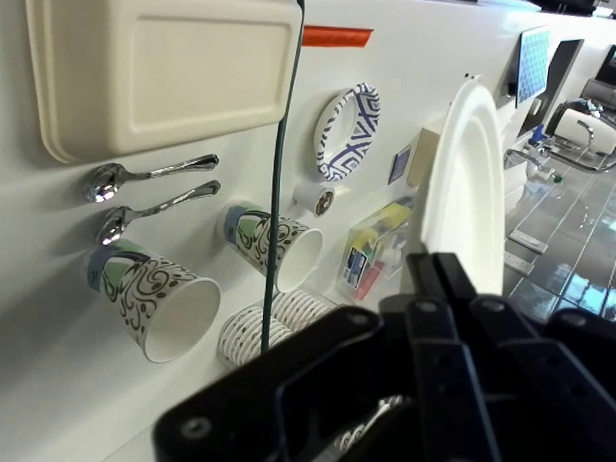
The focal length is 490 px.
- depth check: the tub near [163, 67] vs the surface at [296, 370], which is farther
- The tub near [163, 67].
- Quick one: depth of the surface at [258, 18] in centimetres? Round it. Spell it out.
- Forty centimetres.
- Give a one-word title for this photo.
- Tableware
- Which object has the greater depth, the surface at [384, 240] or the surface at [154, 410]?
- The surface at [384, 240].
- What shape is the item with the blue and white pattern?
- Round, like a shallow bowl
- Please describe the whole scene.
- A black gripper holds a white plate or shallow dish above a white surface. Two patterned paper cups, two shiny spoons, a beige container, a blue and white patterned dish and a clear plastic box are laid out nearby. A grey tiled floor and some equipment can be seen in the background.
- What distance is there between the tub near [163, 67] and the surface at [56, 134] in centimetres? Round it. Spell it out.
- Nine centimetres.
